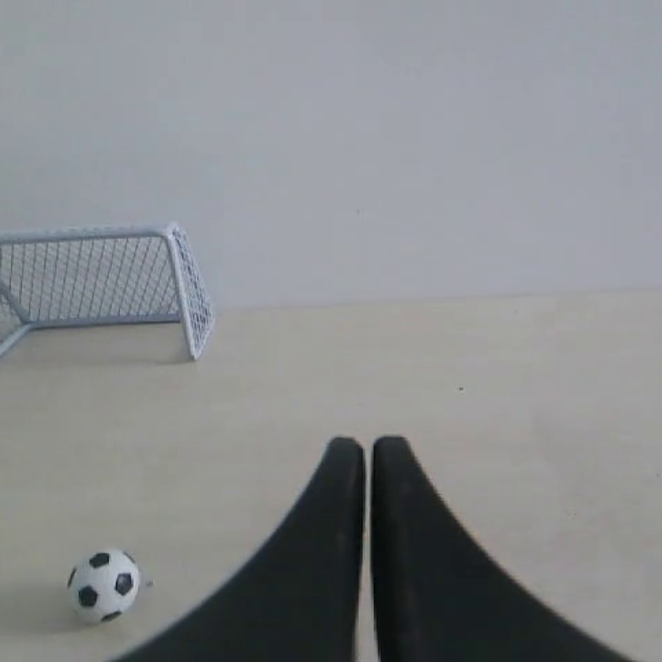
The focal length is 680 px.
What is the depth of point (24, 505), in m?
0.449
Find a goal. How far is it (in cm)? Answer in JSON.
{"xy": [76, 283], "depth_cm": 66.8}
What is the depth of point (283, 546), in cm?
8.0
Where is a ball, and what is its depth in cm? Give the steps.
Pixel: (106, 586)
Edges: (94, 553), (117, 617)
Size in the image = √((117 - 94)² + (617 - 553)²) = 68 px
Actual size ≈ 3.4 cm
Depth = focal length · actual size / size in the image = 680 · 3.4 / 68 = 34.0 cm
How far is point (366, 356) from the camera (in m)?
0.602
